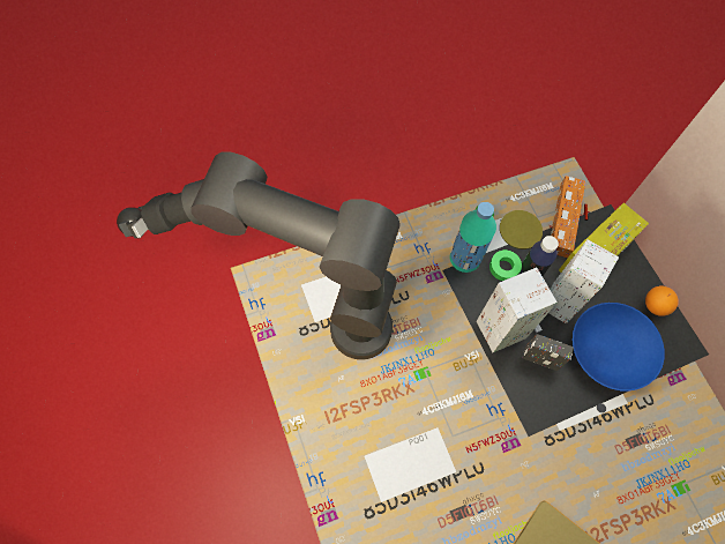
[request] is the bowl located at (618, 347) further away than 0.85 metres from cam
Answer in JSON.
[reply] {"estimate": true}
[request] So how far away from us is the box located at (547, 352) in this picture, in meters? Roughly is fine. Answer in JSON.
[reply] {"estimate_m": 1.2}
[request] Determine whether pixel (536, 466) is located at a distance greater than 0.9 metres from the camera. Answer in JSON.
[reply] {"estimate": true}
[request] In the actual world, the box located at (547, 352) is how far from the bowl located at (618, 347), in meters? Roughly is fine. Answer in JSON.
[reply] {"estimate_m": 0.2}
